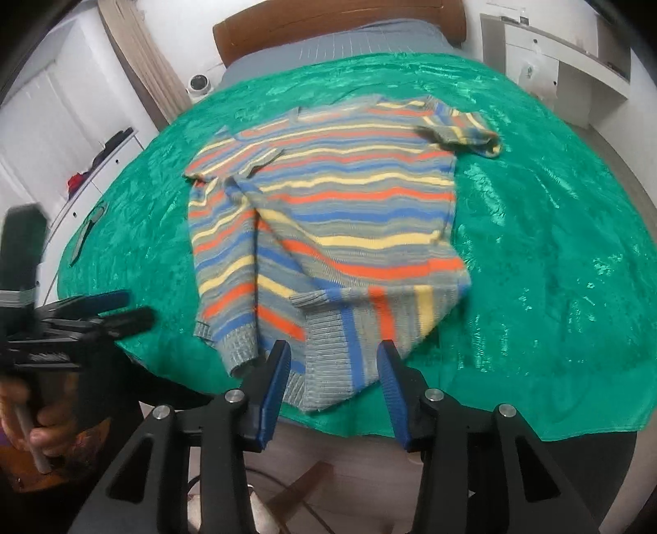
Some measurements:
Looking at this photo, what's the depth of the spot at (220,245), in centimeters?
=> 24.9 centimeters from the camera.
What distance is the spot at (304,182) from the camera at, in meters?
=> Somewhere near 0.271 meters.
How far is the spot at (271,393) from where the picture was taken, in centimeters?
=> 8.2 centimeters from the camera.
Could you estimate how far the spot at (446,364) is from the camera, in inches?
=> Roughly 6.9 inches from the viewpoint.
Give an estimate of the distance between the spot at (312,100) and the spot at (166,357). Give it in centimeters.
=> Estimated: 56.9 centimeters.
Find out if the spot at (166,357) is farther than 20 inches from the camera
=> No.
